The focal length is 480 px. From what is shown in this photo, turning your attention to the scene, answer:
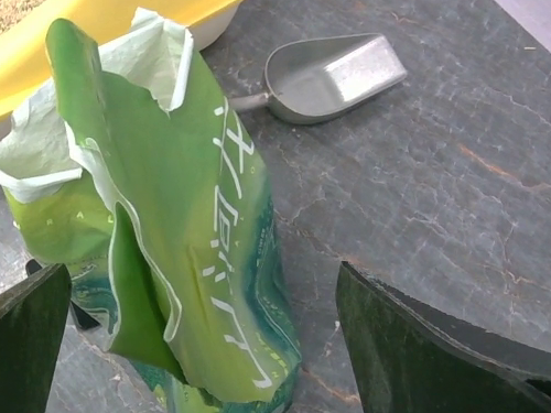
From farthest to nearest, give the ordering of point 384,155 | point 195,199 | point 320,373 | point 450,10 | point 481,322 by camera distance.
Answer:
point 450,10, point 384,155, point 481,322, point 320,373, point 195,199

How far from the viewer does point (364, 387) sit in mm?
129

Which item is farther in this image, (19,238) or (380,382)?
(19,238)

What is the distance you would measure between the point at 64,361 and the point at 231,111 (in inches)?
10.08

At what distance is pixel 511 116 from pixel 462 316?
0.719 ft

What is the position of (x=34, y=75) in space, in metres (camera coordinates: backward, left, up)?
(-0.332, 0.178, 0.098)

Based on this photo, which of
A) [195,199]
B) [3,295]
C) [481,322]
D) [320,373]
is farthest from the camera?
[481,322]

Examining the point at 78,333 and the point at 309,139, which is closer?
the point at 78,333

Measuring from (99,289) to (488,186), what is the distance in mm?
392

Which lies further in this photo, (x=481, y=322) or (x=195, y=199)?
(x=481, y=322)

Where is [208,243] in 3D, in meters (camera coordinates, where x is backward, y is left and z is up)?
(-0.204, 0.029, -0.016)

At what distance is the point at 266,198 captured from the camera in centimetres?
27.5

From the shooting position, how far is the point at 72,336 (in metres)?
0.364

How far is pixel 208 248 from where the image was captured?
205mm

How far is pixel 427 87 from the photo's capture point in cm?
51.3

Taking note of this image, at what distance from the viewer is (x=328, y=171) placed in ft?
1.506

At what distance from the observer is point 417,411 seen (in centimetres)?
9.8

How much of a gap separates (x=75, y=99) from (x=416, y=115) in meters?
0.428

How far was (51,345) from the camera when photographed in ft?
0.402

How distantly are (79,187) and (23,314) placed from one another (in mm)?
88

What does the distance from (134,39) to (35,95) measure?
0.053m

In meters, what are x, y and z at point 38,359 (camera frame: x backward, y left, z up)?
(-0.112, 0.060, -0.039)

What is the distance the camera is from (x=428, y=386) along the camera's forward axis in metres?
0.093
